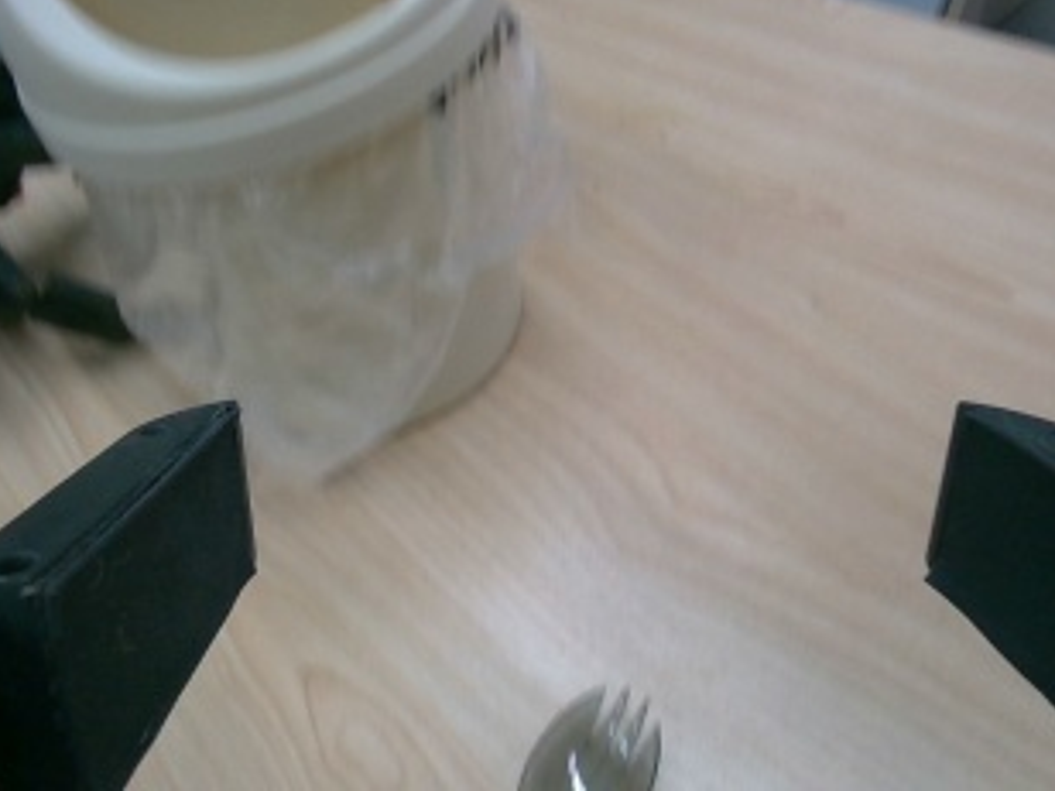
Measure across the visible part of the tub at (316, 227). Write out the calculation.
True size ≈ 15.0 cm
Edges: (101, 248), (530, 42)
Apparent size = √((530 - 101)² + (248 - 42)²) = 476 px
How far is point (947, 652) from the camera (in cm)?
21.0
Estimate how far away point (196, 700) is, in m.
0.23
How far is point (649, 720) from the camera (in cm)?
20.8
